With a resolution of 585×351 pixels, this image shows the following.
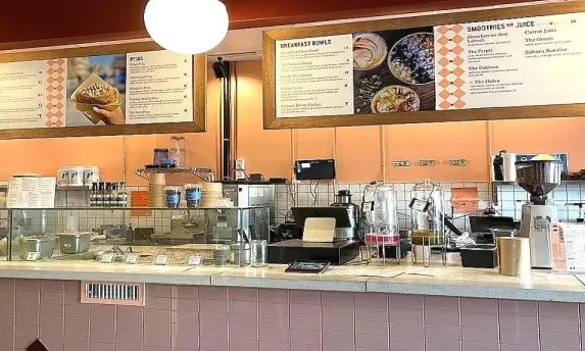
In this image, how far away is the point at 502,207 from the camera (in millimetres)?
5495

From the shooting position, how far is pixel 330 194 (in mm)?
6066

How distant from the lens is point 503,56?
2.77 meters

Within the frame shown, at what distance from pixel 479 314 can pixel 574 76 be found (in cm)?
139

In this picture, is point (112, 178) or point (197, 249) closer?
point (197, 249)

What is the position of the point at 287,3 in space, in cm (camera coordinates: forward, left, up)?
(302, 3, 100)

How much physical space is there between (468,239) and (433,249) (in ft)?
3.03

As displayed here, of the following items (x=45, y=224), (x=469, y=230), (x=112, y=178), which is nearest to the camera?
(x=45, y=224)

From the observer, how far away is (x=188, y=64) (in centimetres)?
328

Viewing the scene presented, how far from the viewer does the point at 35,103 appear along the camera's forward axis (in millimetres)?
3557

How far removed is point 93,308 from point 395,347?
1.53m

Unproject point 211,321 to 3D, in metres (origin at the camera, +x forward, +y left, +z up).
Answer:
(2.53, 0.38, -0.70)

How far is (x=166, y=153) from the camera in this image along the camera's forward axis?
6.43 m

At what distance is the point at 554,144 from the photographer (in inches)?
212

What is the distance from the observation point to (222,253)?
273cm

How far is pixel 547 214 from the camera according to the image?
7.83ft

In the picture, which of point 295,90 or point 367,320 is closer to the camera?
point 367,320

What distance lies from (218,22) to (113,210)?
1.14m

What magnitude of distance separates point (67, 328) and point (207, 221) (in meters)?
0.90

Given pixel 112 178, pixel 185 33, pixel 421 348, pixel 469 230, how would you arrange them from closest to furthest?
pixel 421 348, pixel 185 33, pixel 469 230, pixel 112 178

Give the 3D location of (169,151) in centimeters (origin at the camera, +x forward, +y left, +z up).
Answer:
(646, 150, 30)

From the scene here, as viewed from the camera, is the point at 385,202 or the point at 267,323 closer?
the point at 267,323

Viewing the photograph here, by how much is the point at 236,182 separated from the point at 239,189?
1.35 feet
